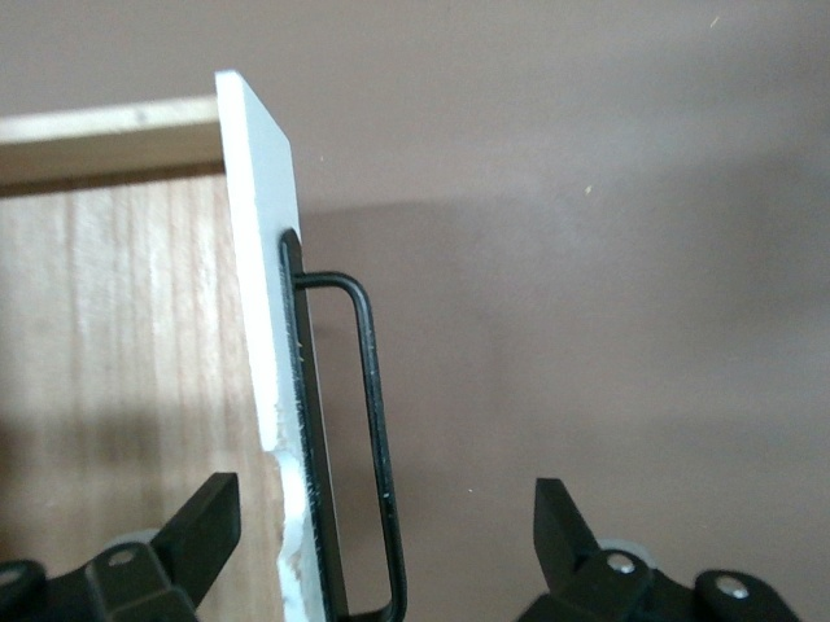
Projected onto the approach axis, the distance from the fingertips to the thin black bar handle at (396, 579) comes to 0.7 centimetres.
Depth aside, aligning with the thin black bar handle at (396, 579) needs a move of 0.2 centimetres right and 3.0 centimetres down.
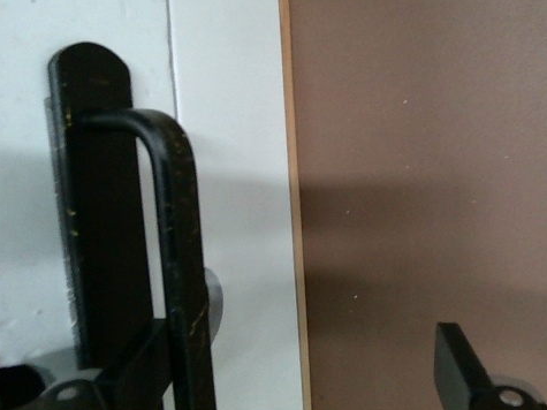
Depth aside, aligning with the thin black bar handle at (161, 134) needs a move of 3.9 centimetres left and 7.8 centimetres up.
